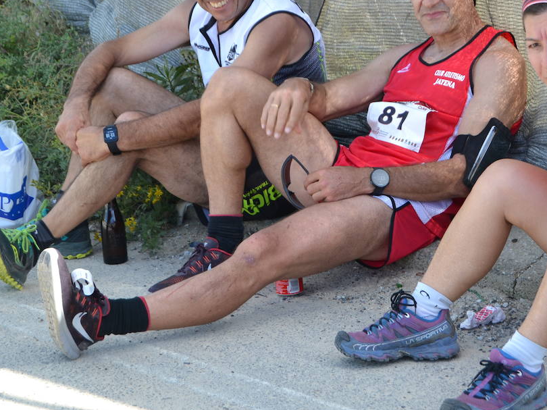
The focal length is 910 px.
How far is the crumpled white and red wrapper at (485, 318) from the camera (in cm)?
322.1
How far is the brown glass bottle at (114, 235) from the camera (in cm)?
403.1
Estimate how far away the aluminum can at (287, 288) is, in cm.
358.6
